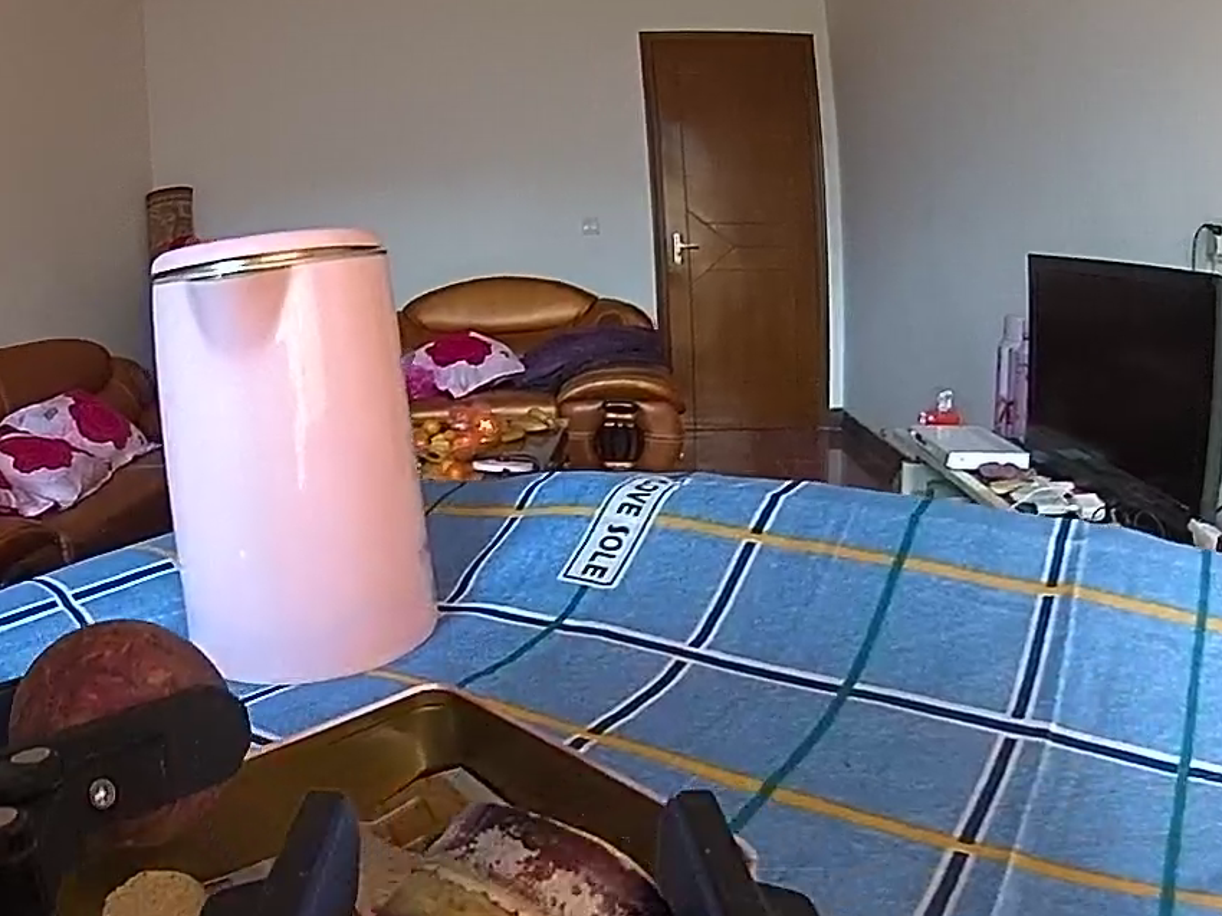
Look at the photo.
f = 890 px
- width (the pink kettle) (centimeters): 12.4
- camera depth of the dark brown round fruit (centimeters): 16.1
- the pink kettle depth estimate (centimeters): 38.2
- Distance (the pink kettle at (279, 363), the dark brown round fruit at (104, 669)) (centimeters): 25.1
